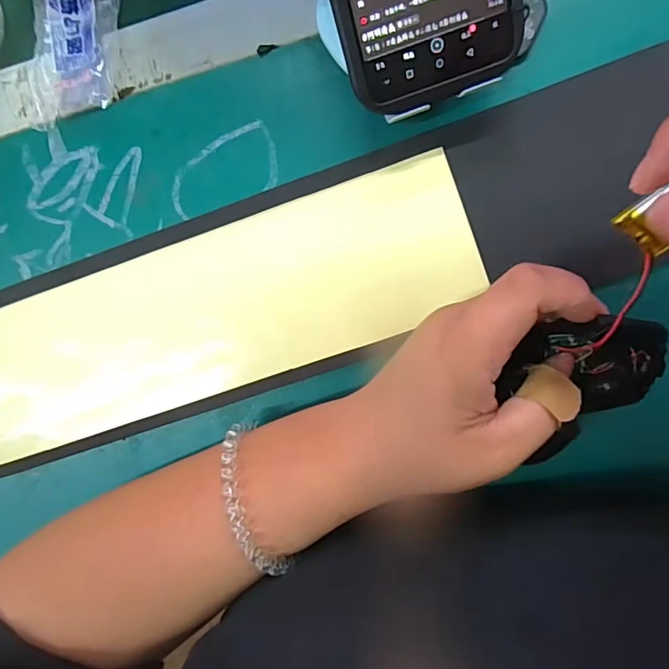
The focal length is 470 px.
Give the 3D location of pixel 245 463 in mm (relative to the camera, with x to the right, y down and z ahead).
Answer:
(-42, 61, 226)

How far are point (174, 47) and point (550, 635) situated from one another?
34.2 cm

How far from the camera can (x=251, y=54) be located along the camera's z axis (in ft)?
0.862

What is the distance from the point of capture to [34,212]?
0.278m

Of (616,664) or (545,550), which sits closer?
(616,664)

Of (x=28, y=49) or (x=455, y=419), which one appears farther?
(x=28, y=49)

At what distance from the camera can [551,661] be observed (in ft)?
0.574

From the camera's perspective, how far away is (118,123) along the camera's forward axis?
270 millimetres

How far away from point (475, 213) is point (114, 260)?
0.685 ft

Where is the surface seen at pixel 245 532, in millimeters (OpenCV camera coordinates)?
(-40, 88, 216)

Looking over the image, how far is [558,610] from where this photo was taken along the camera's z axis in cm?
18.4

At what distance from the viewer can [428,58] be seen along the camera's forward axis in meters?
0.220

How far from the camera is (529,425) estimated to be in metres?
0.191

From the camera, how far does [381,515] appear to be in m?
0.232

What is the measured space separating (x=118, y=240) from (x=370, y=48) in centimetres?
17.6

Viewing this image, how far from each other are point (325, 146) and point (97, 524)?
232mm

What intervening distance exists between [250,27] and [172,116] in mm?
68

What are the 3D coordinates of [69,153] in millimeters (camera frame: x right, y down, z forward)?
(-159, -109, 277)

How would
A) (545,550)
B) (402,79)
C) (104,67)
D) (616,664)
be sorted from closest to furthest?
(616,664), (545,550), (402,79), (104,67)

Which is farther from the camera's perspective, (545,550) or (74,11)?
(74,11)

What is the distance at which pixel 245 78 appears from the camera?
264 millimetres

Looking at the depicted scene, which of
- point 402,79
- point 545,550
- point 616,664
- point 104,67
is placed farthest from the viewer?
point 104,67

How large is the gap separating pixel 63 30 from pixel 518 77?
10.35 inches
